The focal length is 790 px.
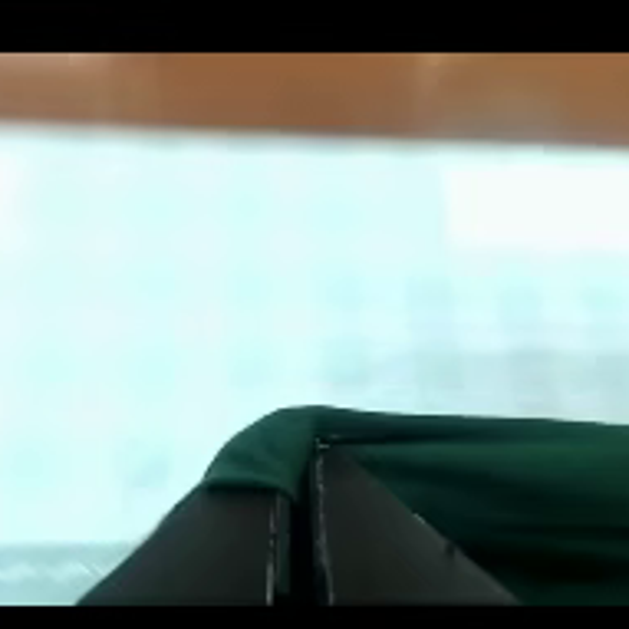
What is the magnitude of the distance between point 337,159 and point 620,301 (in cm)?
27.0

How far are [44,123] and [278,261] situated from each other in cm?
23.0

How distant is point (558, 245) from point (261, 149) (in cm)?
26.7

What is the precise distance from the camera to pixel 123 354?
1.944ft

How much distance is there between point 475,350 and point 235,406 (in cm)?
19.8

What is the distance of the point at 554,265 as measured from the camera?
0.675m

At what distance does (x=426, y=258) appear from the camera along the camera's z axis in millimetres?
665

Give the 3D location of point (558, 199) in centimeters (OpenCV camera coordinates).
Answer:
(21.5, -10.2, 70.3)

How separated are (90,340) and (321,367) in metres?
0.176

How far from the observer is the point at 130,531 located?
536mm

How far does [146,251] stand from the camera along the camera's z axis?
631 mm

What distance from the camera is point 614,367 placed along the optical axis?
642 millimetres

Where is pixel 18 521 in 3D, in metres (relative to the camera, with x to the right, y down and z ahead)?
(-0.201, 0.141, 0.531)

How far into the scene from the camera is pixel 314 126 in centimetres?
70.3

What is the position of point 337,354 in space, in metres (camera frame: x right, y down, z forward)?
(0.018, 0.031, 0.620)

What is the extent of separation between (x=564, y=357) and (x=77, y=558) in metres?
0.401

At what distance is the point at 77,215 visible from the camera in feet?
2.088

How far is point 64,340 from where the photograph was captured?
591 mm
